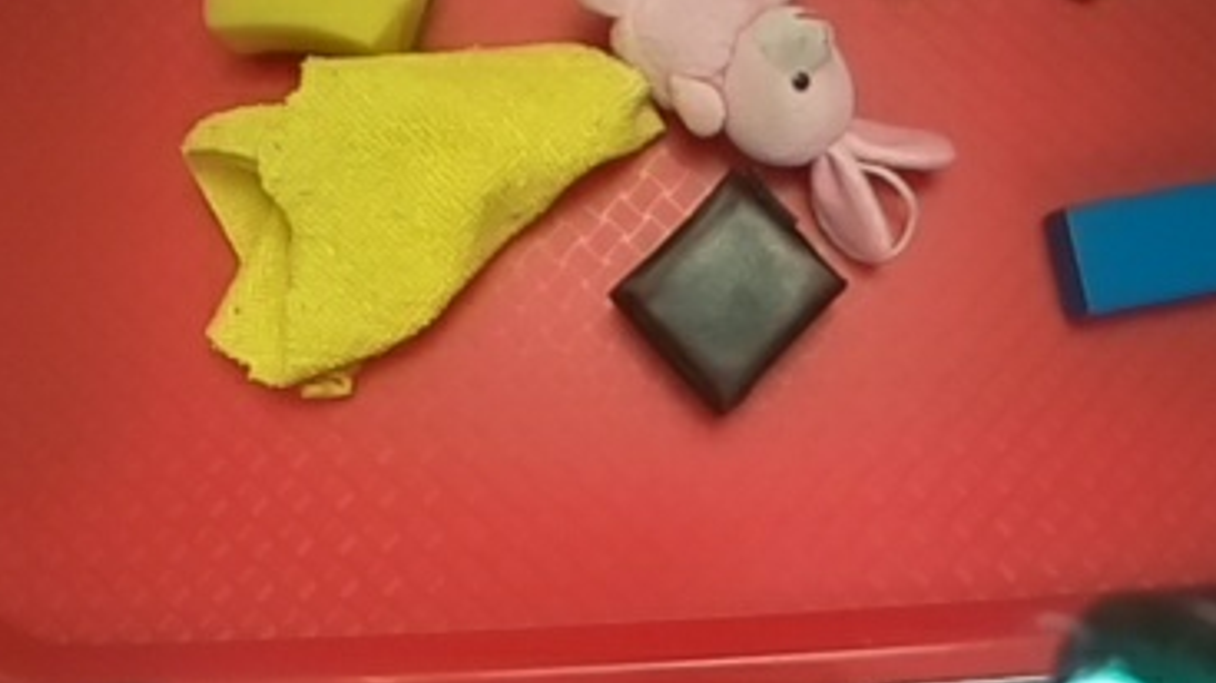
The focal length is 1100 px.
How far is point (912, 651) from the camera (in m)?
0.266
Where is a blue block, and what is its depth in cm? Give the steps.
Pixel: (1171, 247)
Edge pixels: (1161, 191), (1181, 302)
Size in pixels = sqrt((1181 - 1161)^2 + (302 - 191)^2) = 113 px
Physical size ≈ 3.0 cm
Distance = focal length * physical size / size in pixels = 1100 * 3.0 / 113 = 29.2 cm
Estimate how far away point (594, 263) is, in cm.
28.7
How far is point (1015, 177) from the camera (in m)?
0.293
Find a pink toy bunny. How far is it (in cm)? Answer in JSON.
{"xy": [740, 64], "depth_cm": 26.1}
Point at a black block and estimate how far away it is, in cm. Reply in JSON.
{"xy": [727, 296], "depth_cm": 26.4}
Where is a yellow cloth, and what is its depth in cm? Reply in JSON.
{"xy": [382, 210], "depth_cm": 26.3}
